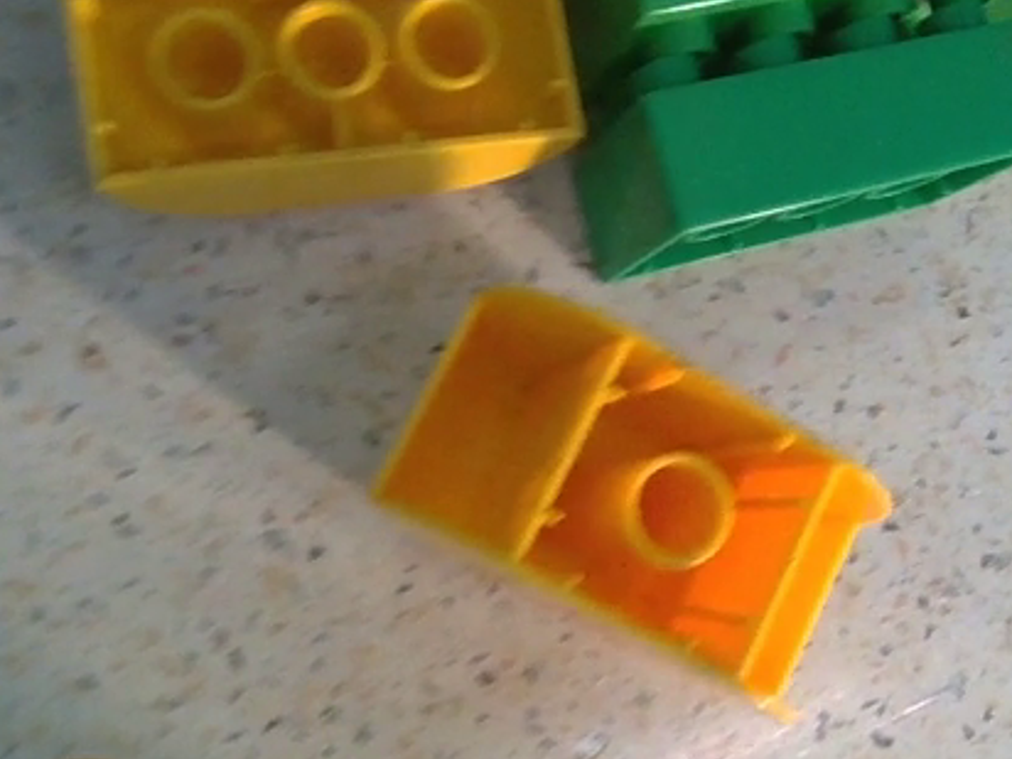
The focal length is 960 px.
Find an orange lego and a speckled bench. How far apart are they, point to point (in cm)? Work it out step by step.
Orange lego: at (627, 494), depth ≈ 11.3 cm
Speckled bench: at (13, 519), depth ≈ 13.5 cm
Gap across the image ≈ 8.3 cm
Depth gap = 13.5 - 11.3 = 2.2 cm
Total distance = √(gap across the image² + depth gap²) = √(8.3² + 2.2²) = 8.6 cm
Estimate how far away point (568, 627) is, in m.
0.15
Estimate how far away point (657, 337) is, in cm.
15.6
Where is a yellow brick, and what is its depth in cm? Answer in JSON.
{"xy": [320, 65], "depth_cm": 12.6}
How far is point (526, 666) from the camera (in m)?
0.15
